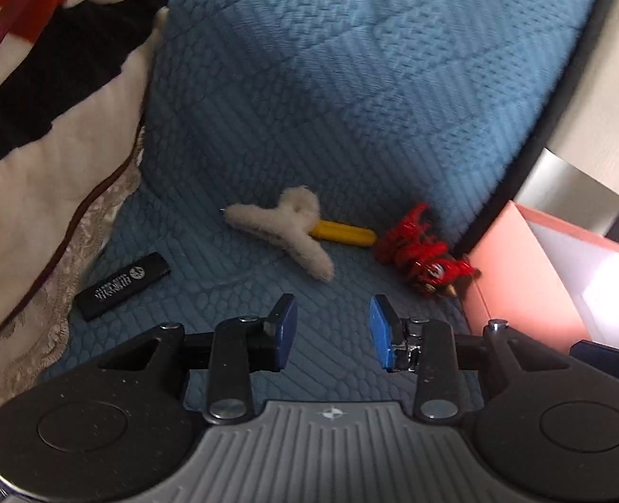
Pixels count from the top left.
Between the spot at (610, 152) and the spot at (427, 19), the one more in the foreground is the spot at (427, 19).
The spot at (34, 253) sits 15 cm from the camera.
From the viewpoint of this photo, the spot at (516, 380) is 6 cm away.
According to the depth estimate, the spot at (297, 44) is 24 cm from the camera.
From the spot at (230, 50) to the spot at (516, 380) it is 27 cm.
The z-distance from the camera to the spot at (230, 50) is 24 cm.
